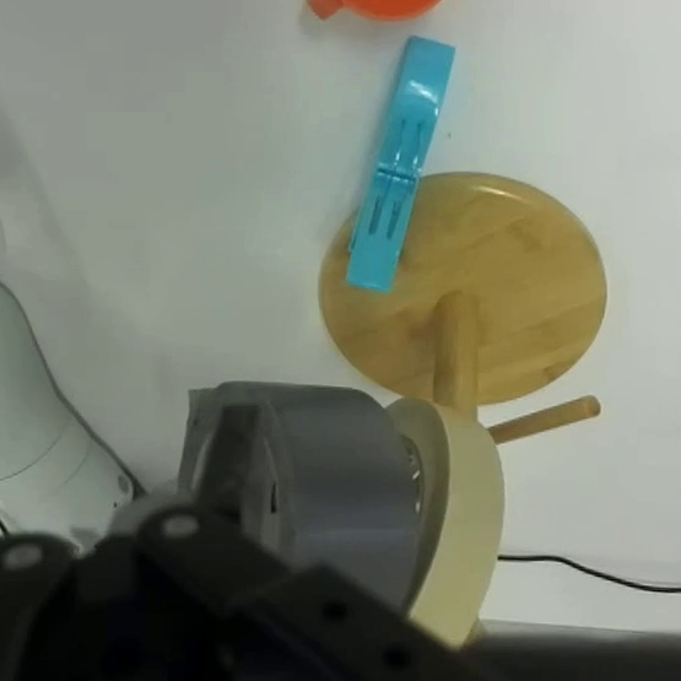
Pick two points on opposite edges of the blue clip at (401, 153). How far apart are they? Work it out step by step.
True size ≈ 12.3 cm
Opposite edges: (364, 287), (433, 41)
Apparent size = √((433 - 364)² + (287 - 41)²) = 255 px
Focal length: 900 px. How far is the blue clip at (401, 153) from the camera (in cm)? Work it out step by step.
Distance from the camera = focal length × true size / apparent size = 900 × 12.3 / 255 = 43.4 cm
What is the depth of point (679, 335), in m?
0.54
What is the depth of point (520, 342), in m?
0.53
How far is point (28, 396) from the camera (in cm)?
57.8
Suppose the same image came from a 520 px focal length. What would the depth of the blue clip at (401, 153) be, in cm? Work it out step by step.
Distance from the camera = focal length × true size / apparent size = 520 × 12.3 / 255 = 25.1 cm
